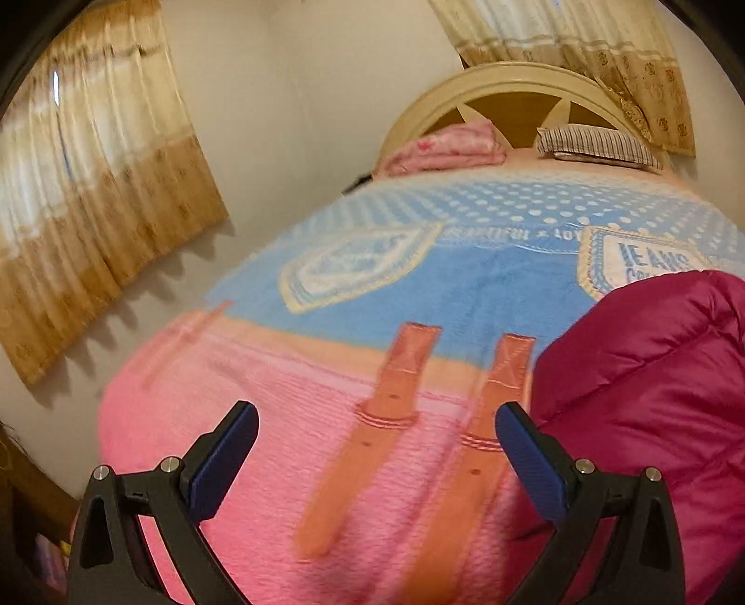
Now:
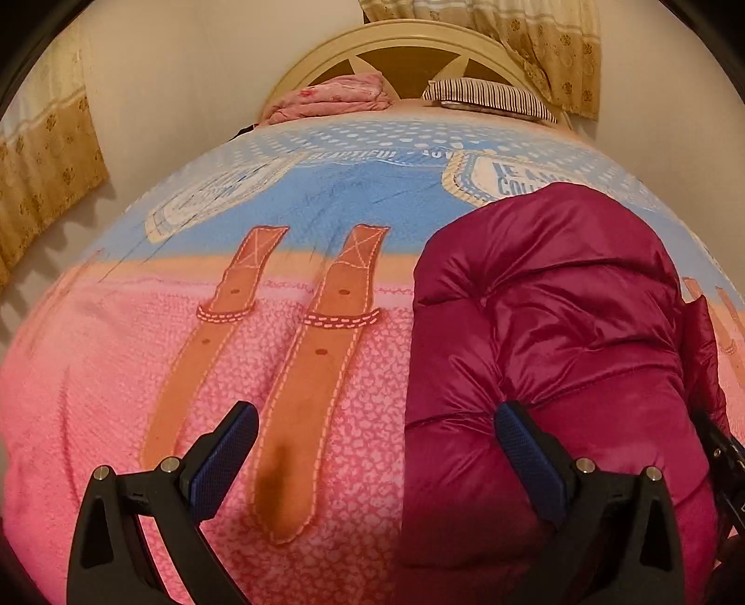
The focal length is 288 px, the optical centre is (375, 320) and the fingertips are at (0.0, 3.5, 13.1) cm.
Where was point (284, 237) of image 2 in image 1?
[438, 341]
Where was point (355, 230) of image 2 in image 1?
[505, 340]
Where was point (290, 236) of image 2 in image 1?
[443, 340]
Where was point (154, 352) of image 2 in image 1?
[309, 442]
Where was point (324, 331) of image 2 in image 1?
[479, 453]
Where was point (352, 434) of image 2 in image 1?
[492, 542]
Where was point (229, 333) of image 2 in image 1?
[391, 441]
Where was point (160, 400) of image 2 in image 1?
[319, 491]
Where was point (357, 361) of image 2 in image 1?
[504, 483]
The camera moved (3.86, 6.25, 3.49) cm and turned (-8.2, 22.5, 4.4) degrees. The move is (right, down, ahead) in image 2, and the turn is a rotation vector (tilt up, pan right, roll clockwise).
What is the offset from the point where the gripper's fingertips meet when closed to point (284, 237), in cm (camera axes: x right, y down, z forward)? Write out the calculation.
Match in image 1: (438, 341)
Lens distortion: too large to triangulate
Depth by eye ~ 27.8 cm
Right of the camera ~ -9.4 cm
Down from the camera ~ -8.6 cm
From the fingertips = (right, down, depth) - fingertips = (-9.4, -8.6, 27.8) - (0.0, 3.5, 13.1) = (-9.4, -12.1, 14.7) cm
Is that point where the fingertips would close? no
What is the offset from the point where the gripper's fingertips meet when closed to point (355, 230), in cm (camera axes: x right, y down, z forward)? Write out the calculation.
Match in image 1: (505, 340)
Lens distortion: too large to triangulate
Depth by eye ~ 27.7 cm
Right of the camera ~ -2.0 cm
Down from the camera ~ -9.1 cm
From the fingertips = (right, down, depth) - fingertips = (-2.0, -9.1, 27.7) - (0.0, 3.5, 13.1) = (-2.0, -12.6, 14.6) cm
Is that point where the fingertips would close? no
